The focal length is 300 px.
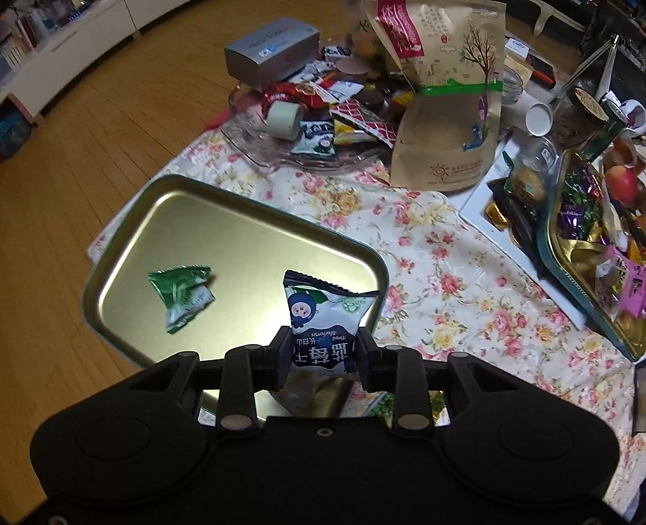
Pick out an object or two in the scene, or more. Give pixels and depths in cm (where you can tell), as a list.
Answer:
- grey rectangular carton (271, 49): 32.1 cm
- crumpled green-and-white wrapped sweet (182, 295): 26.8 cm
- green band (456, 89)

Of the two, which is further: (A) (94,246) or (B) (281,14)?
(B) (281,14)

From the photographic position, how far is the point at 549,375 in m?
0.268

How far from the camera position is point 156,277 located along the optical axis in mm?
264

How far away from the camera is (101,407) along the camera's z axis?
52mm

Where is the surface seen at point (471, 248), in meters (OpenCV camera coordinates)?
(0.157, -0.015, 0.299)

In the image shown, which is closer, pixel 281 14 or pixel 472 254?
pixel 472 254

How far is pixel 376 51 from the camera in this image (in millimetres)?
355

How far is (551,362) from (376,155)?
33.1 cm

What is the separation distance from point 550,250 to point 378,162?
8.81 inches

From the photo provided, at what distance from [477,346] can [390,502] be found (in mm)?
292

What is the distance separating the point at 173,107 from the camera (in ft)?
2.640

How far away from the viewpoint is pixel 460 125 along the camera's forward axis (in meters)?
0.278

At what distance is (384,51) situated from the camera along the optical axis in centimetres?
33.3

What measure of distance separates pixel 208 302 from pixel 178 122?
76.0 centimetres

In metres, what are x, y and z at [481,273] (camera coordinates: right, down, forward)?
(0.175, 0.012, 0.308)

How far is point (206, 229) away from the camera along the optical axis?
12.73 inches

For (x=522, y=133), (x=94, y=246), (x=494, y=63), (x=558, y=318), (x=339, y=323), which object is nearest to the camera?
(x=339, y=323)
